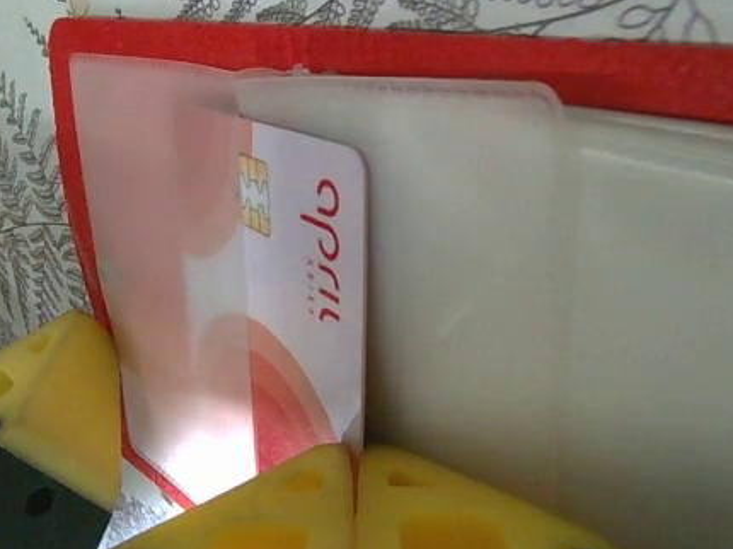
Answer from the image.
Q: What's the range from the camera to point (x=304, y=137), in centimeters?
A: 8.9 cm.
Q: Need to know if point (x=23, y=263) is further from the camera than point (x=684, y=4).
A: Yes.
Q: Depth estimate for point (x=721, y=328), please. Give it in centimeters.
A: 6.3 cm.
Q: How far is point (x=587, y=270) from me, looking through this camera, in centimeters?
A: 7.0 cm.
Q: Report the depth value at point (x=669, y=138). Give it in centimeters.
A: 6.1 cm.
